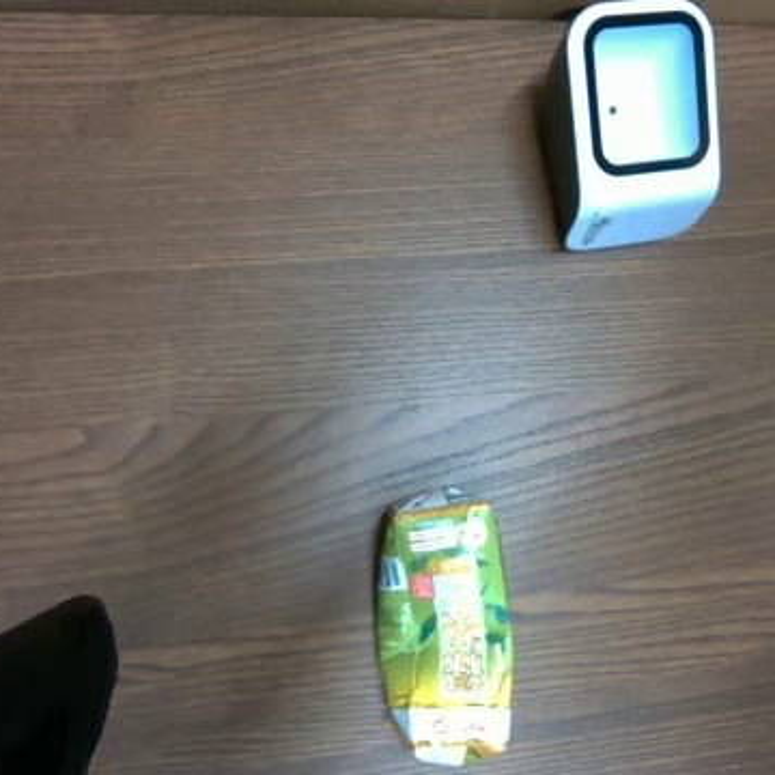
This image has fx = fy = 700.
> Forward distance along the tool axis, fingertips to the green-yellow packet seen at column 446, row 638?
Still 0.204 m.
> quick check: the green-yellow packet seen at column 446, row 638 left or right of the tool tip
The answer is left.
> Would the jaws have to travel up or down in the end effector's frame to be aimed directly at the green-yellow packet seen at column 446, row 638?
The gripper should go down.
